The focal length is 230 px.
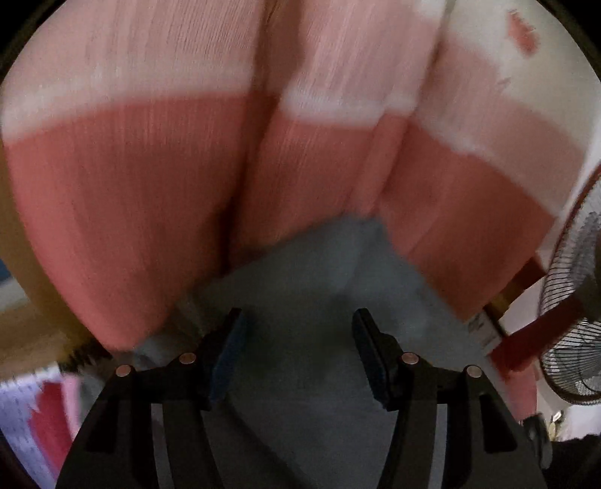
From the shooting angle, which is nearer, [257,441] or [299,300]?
[257,441]

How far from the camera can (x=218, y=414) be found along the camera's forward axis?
0.284ft

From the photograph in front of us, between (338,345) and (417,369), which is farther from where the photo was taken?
(338,345)

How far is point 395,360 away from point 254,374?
0.226ft

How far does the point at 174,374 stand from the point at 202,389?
0.48 inches

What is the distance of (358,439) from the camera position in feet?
0.291

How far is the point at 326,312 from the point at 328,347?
0.021 meters

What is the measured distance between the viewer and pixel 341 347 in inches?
4.75

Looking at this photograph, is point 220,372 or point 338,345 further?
point 338,345

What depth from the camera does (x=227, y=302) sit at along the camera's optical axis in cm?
12.4

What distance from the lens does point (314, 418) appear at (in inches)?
3.72

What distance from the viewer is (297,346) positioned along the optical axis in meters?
0.117

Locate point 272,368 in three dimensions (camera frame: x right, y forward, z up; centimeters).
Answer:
(-1.4, 10.8, -5.9)

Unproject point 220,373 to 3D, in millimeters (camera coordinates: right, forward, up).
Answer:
(-30, 76, -46)

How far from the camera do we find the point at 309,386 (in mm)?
105

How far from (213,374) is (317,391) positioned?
60 millimetres

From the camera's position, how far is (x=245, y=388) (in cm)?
9.9
